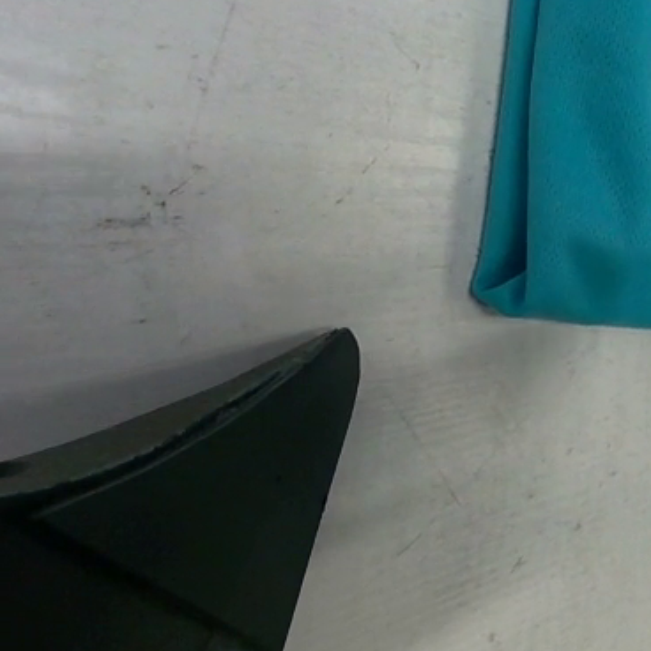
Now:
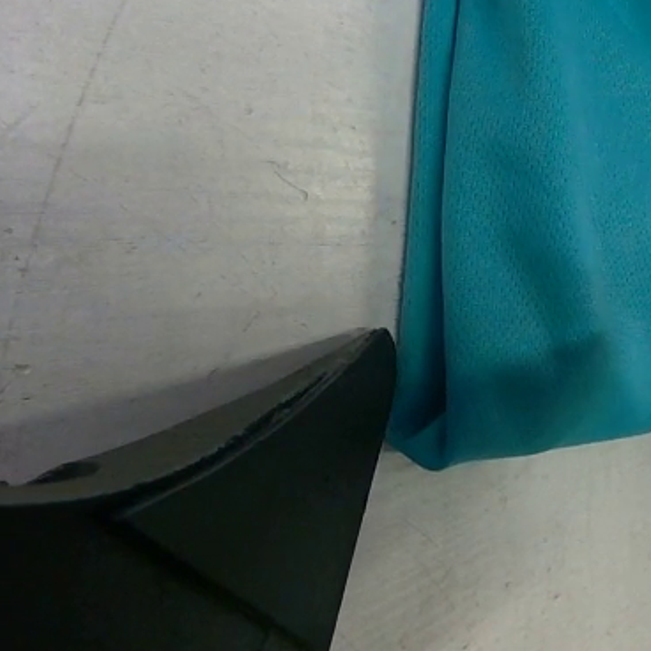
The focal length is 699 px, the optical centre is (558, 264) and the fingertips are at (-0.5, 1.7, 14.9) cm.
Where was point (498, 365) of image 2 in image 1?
[574, 231]
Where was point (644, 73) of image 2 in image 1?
out of view
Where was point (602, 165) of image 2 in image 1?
out of view
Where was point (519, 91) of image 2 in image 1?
out of view
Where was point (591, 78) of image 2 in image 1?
out of view
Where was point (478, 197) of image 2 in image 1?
[562, 80]
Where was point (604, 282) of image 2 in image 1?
out of view
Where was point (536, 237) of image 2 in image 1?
[612, 119]
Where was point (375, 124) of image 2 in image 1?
[477, 14]
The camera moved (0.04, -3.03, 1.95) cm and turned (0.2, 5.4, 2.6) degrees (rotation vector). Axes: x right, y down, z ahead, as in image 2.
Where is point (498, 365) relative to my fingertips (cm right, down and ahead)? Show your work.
Same point in image 1: (574, 231)
Lens distortion: small
Corrected for the turn = (574, 231) rotated by (-0.2, -5.4, -2.6) degrees = (507, 234)
Shift in y = 234 − 365 = -131 px
Pixels from centre = 234 − 264 = -30 px
Depth = (focal length × move down − pixels from centre × move ahead) / shift = (699 × (-3.03) − (-30) × 1.95) / (-131) = (-2117.97 − (-58.5)) / (-131) = -2059.47 / (-131) = 15.7 cm
Right of the camera = (x − centre x) × depth / focal length = (498 − 558) × 15.7 / 699 = -1.3 cm
Down from the camera = (y − centre y) × depth / focal length = (365 − 264) × 15.7 / 699 = 2.3 cm
Offset = (right, down, depth) − fingertips = (-1.3, 2.3, 15.7) − (-0.5, 1.7, 14.9) = (-0.8, 0.6, 0.8) cm
Between the fingers? yes
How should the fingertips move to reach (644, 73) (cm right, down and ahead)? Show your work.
Same point in image 1: out of view, so can't triangulate
Depth by eye ≈ 19.0 cm
Right of the camera = (x − centre x) × depth / focal length = (644 − 558) × 19.0 / 699 = 2.3 cm
Down from the camera = (y − centre y) × depth / focal length = (73 − 264) × 19.0 / 699 = -5.2 cm
Offset = (right, down, depth) − fingertips = (2.3, -5.2, 19.0) − (-0.5, 1.7, 14.9) = (2.8, -6.9, 4.1) cm
Between the fingers? no
